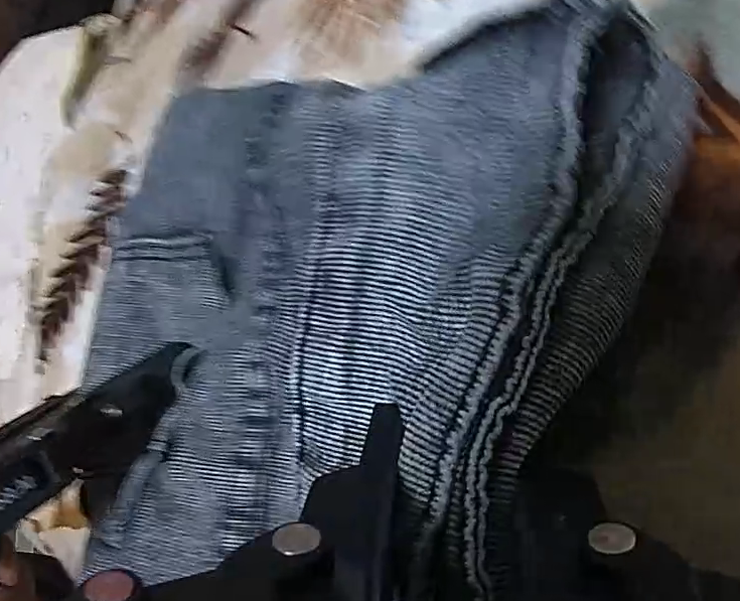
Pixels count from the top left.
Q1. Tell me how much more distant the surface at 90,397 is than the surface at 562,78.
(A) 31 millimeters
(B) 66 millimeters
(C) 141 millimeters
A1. (B) 66 millimeters

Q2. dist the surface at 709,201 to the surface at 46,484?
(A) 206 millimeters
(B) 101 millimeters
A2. (A) 206 millimeters

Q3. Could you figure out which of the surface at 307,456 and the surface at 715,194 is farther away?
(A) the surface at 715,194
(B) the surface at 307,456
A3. (B) the surface at 307,456

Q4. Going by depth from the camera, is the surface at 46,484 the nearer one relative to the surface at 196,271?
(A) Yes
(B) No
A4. (A) Yes

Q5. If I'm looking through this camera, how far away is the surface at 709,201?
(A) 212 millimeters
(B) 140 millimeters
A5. (B) 140 millimeters

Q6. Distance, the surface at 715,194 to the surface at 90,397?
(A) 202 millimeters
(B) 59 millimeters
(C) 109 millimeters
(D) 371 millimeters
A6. (A) 202 millimeters

